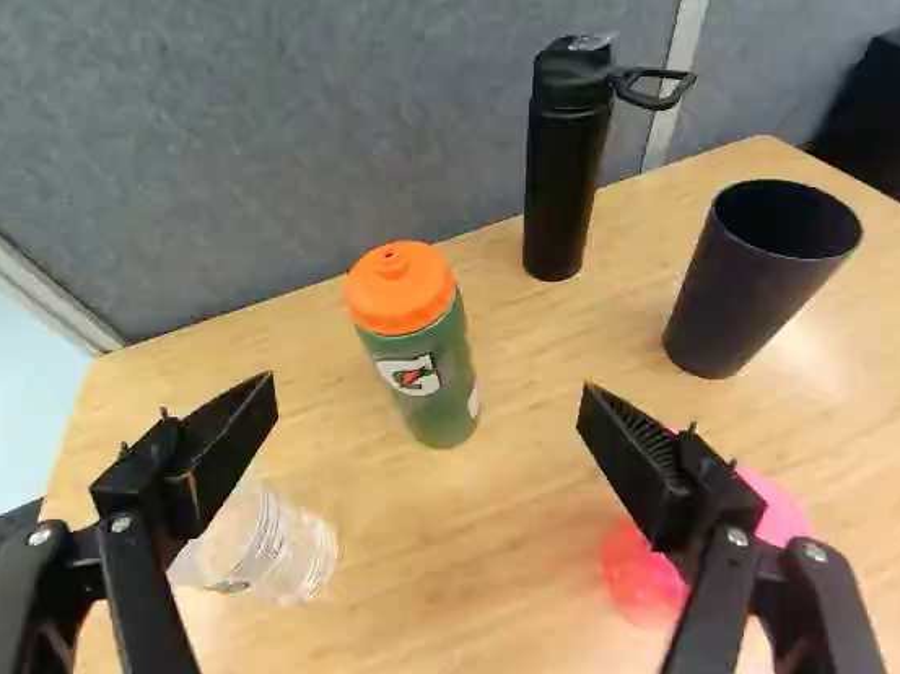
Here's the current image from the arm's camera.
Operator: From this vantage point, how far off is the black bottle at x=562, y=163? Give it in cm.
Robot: 36.0
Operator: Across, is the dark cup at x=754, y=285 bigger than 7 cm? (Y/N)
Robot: Y
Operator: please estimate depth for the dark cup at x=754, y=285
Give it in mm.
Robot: 266
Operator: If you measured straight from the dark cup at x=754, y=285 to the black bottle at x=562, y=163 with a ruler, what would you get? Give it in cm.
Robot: 18.1
